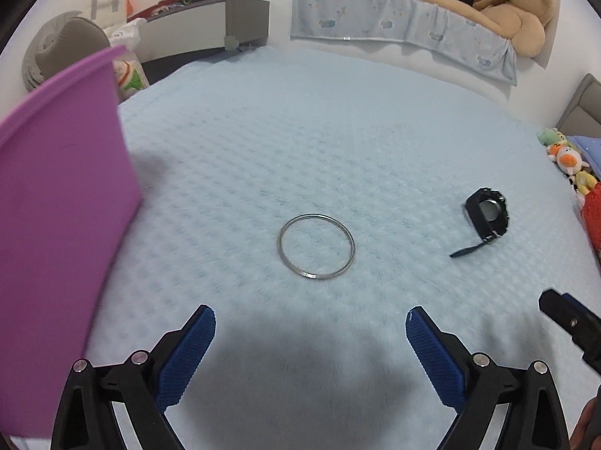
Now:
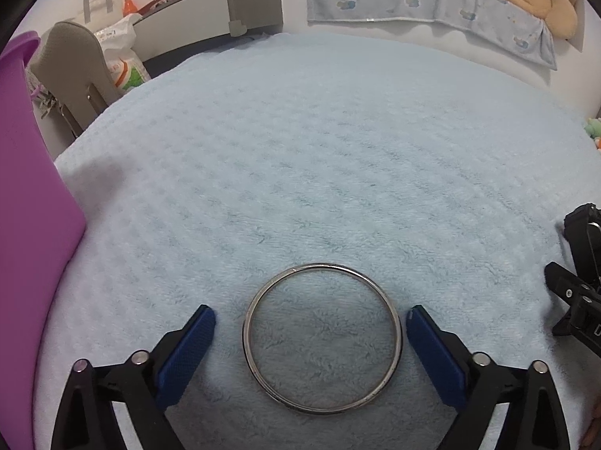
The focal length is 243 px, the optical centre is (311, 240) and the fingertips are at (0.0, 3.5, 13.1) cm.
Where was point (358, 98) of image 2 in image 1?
[331, 122]
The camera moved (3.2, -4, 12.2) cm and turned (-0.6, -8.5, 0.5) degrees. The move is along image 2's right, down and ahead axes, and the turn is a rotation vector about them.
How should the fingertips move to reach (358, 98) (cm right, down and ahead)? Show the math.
Same point in image 1: (331, 122)
Lens distortion: too large to triangulate
Depth by eye ≈ 24.4 cm
Right of the camera ≈ 5.6 cm
Down from the camera ≈ -16.5 cm
From the fingertips = (right, down, depth) − fingertips = (5.6, -16.5, 24.4) − (0.0, 3.5, 13.1) = (5.6, -20.0, 11.3) cm
Would closing now pinch that exact spot? no
